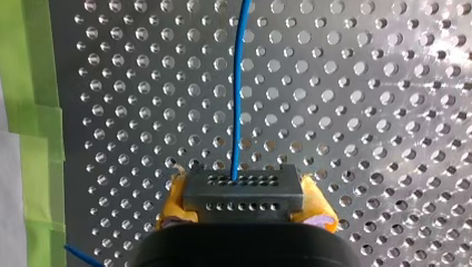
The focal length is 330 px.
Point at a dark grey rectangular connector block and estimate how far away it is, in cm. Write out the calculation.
Position in the image: (257, 198)
Edges: (184, 193), (302, 193)
Span in the image = 302 - 184 = 118 px
Real span ~ 4.0 cm
Distance = focal length * real span / span in the image = 330 * 4.0 / 118 = 11.2 cm
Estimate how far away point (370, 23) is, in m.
0.228
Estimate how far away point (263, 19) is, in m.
0.237
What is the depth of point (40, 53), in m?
0.268
